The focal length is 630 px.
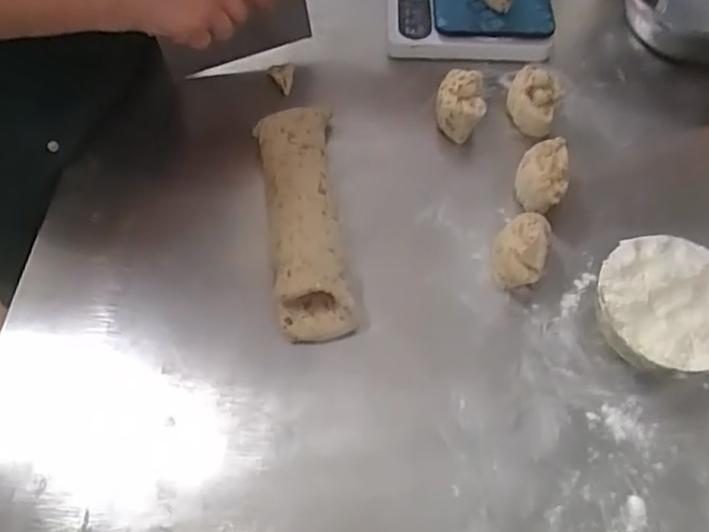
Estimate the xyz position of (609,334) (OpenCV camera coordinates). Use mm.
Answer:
(188, 51, 465)

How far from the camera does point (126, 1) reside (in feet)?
1.59

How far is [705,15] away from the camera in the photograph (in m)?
0.64

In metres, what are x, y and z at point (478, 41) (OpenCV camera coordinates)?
(0.128, -0.232, 0.653)

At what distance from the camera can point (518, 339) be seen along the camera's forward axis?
1.649ft

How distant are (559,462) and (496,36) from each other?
427 millimetres

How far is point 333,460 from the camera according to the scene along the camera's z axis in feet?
1.48

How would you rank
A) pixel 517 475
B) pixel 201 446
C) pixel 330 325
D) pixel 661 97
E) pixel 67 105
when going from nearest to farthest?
pixel 517 475 → pixel 330 325 → pixel 67 105 → pixel 661 97 → pixel 201 446

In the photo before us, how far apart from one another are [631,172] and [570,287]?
0.947ft

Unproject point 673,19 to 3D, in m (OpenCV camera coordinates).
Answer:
(0.325, -0.251, 0.643)

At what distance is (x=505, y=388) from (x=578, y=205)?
1.185ft

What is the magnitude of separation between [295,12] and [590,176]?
38.4 centimetres

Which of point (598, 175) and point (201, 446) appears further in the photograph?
point (201, 446)

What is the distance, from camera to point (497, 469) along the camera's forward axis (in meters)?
0.45

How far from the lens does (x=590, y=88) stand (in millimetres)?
671

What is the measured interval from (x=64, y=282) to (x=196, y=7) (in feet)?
1.34

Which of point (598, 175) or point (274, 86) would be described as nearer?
point (274, 86)

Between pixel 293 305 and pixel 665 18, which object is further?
pixel 665 18

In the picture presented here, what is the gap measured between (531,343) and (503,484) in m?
0.11

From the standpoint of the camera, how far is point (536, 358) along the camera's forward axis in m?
0.50

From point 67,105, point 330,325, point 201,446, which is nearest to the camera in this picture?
point 330,325

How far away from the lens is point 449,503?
43.5cm

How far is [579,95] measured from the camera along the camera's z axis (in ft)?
2.16
